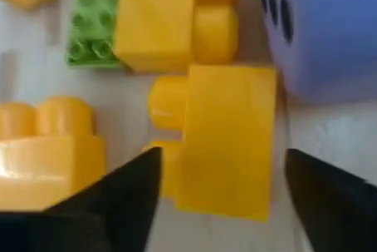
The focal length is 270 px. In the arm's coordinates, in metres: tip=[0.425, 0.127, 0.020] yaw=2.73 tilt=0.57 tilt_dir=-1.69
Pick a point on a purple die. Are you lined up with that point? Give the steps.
Purple die: at (366, 28)
Where the gripper would land: (226, 158)
Error right in the image ≈ 0.040 m
Error up in the image ≈ 0.033 m
Image right, in the arm's axes = (cos(yaw), sin(yaw)) = (cos(2.73), sin(2.73)) = (-0.916, 0.400)
Image up, in the arm's axes = (-sin(yaw), cos(yaw)) = (-0.400, -0.916)
Move = error right × image right + error up × image up = 0.040 × (-0.916, 0.400) + 0.033 × (-0.400, -0.916) = (-0.050, -0.014) m
Goal = tip + move = (0.425, 0.127) + (-0.050, -0.014) = (0.375, 0.113) m
Length of the move = √((-0.050)² + (-0.014)²) = 0.052 m
Lined up (within 0.02 m)? 0.052 ≥ 0.02, so no
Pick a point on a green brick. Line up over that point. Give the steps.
Green brick: at (92, 24)
Where the gripper would land: (226, 158)
Error right in the image ≈ -0.072 m
Error up in the image ≈ 0.071 m
Image right, in the arm's axes = (cos(yaw), sin(yaw)) = (cos(2.73), sin(2.73)) = (-0.916, 0.400)
Image up, in the arm's axes = (-sin(yaw), cos(yaw)) = (-0.400, -0.916)
Move = error right × image right + error up × image up = -0.072 × (-0.916, 0.400) + 0.071 × (-0.400, -0.916) = (0.038, -0.094) m
Goal = tip + move = (0.425, 0.127) + (0.038, -0.094) = (0.463, 0.033) m
Length of the move = √(0.038² + (-0.094)²) = 0.101 m
Lined up already (within 0.02 m)? 0.101 ≥ 0.02, so no
